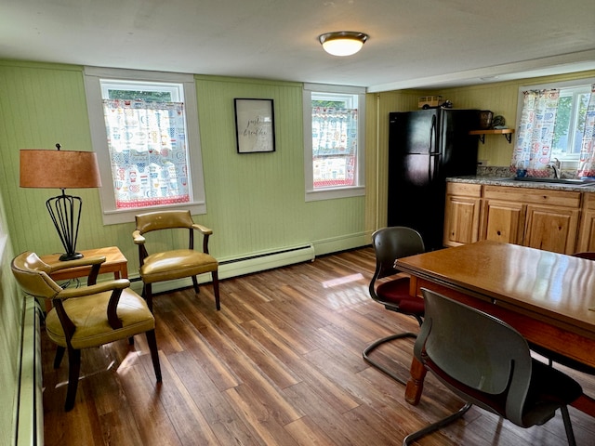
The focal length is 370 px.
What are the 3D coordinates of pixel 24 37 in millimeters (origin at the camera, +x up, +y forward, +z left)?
(1120, 2254, 1648)

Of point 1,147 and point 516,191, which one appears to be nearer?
point 1,147

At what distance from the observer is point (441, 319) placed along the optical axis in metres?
1.48

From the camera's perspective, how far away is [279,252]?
14.2 ft

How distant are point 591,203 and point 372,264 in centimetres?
216

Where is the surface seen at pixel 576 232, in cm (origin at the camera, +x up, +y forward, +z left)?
(-9, 350, -262)

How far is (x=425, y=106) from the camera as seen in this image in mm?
4848

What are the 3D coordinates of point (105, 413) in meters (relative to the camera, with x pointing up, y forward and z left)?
(-1.02, 2.00, 1.03)

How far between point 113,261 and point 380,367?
2014 mm

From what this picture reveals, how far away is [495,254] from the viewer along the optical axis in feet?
6.98

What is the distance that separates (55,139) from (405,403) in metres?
3.24

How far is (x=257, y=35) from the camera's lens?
232 cm

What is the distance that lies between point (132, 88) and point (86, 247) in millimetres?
1484

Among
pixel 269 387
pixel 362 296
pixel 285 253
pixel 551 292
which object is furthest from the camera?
pixel 285 253

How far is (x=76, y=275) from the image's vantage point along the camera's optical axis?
2641 millimetres

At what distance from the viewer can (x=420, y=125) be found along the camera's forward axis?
4.51 m

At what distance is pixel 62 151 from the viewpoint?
2.47 m

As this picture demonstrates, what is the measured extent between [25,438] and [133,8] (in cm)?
200

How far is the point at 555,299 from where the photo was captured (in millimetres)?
1486

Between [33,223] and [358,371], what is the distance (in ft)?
9.17

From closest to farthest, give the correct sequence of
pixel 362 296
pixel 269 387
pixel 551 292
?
pixel 551 292, pixel 269 387, pixel 362 296

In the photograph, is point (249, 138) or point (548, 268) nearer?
point (548, 268)

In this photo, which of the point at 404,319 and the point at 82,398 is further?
the point at 404,319
